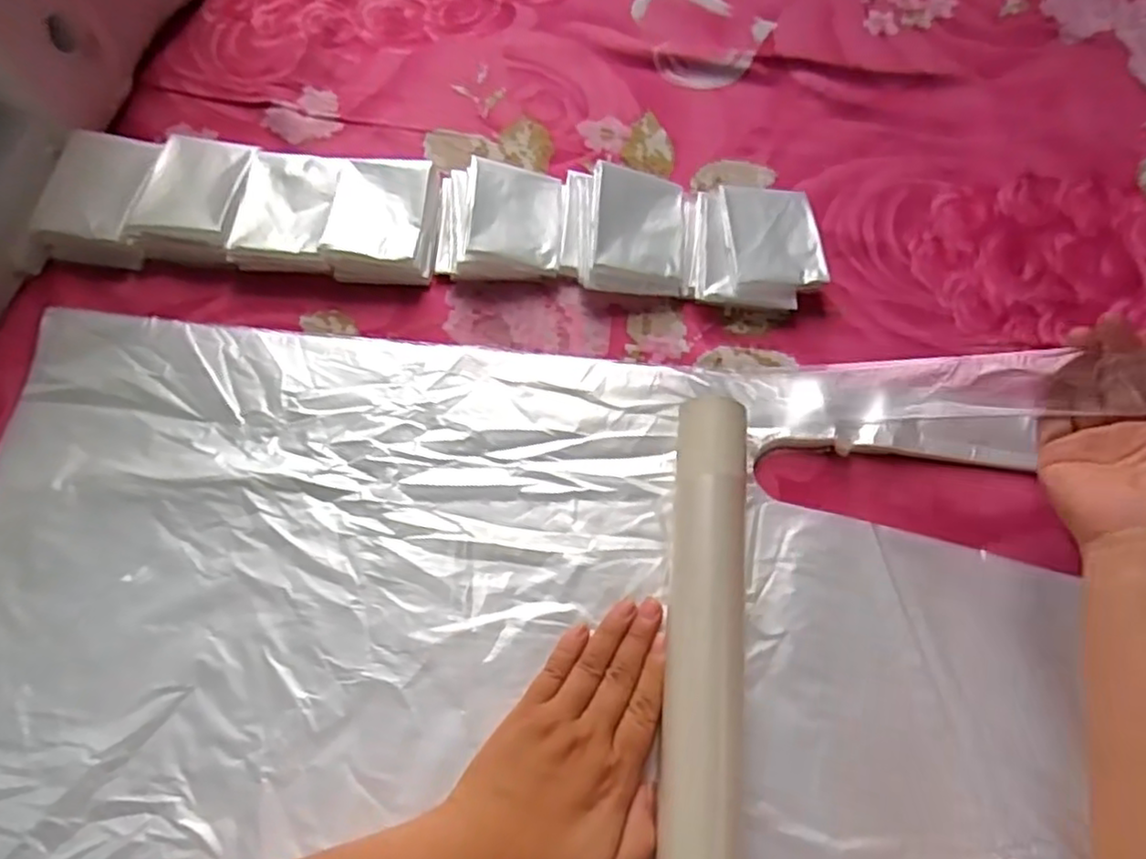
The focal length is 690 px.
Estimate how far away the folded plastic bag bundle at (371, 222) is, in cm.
46.9
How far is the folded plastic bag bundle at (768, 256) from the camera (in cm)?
47.1
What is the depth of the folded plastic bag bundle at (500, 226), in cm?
47.2
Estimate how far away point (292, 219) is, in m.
0.47
